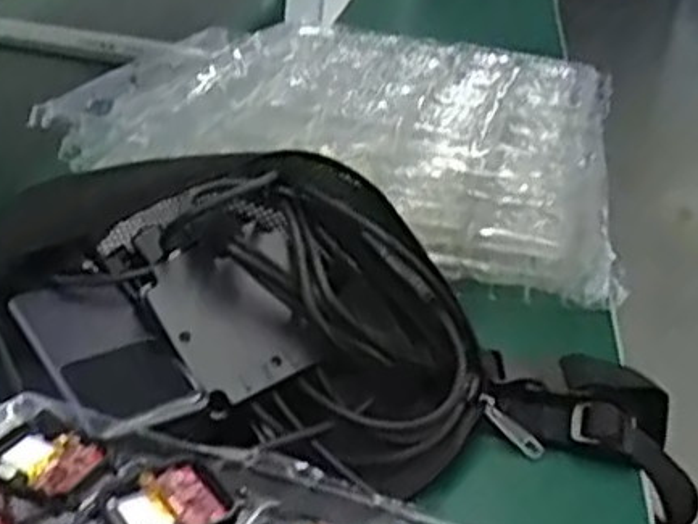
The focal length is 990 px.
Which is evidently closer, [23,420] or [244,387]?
[23,420]

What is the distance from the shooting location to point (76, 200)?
1.795 feet

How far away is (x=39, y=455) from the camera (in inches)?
14.18

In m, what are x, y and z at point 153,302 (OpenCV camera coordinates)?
(-0.091, 0.019, 0.454)

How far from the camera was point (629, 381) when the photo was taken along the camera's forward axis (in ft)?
1.78

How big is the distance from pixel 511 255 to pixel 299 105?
0.569 feet

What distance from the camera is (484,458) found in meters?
0.50

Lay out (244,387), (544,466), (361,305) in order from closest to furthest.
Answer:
(244,387) < (544,466) < (361,305)

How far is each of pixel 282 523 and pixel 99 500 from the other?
65mm

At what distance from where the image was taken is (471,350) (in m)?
0.51

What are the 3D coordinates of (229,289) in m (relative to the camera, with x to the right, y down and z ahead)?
(-0.057, 0.013, 0.467)

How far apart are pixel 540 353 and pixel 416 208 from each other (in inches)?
4.81

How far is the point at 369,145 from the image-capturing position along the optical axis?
2.104ft

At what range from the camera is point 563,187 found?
651 millimetres

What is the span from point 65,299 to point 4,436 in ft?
0.42

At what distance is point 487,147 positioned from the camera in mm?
627

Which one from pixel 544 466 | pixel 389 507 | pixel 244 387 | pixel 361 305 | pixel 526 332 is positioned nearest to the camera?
pixel 389 507

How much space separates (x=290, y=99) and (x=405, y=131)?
82mm

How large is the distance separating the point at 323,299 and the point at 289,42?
0.45m

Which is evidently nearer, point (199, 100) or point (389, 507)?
point (389, 507)

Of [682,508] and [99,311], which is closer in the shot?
[99,311]

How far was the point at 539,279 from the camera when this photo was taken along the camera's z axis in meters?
0.65

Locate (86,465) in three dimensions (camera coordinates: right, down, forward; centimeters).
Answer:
(-9.7, 7.5, 35.8)
